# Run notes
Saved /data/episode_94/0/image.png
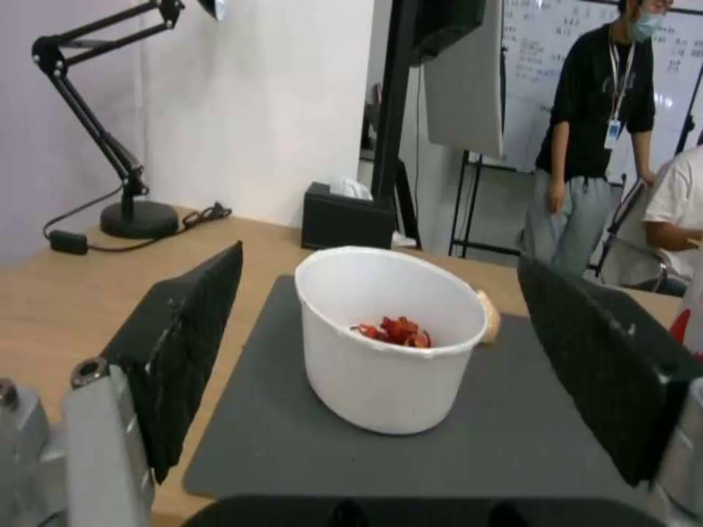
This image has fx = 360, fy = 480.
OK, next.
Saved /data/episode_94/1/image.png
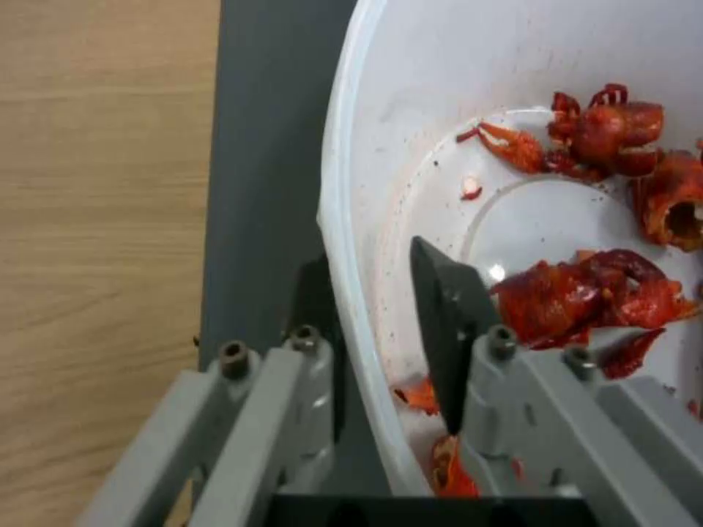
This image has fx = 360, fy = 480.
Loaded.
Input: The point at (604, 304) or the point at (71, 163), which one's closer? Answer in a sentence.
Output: Between the point at (71, 163) and the point at (604, 304), the one closer to the camera is the point at (604, 304).
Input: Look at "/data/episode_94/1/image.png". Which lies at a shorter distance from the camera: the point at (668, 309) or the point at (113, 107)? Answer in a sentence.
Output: The point at (668, 309) and the point at (113, 107) differ in depth, and the closer of them is the point at (668, 309).
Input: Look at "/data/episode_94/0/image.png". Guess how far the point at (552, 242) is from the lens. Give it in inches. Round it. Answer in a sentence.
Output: From the look of it, the point at (552, 242) is 84 in from the camera.
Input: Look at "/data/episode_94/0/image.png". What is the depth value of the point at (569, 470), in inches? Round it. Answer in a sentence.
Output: The point at (569, 470) appears at a camera distance of 15 in.
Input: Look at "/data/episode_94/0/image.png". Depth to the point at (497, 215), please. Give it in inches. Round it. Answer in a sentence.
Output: The camera is separated from the point at (497, 215) by 118 in.
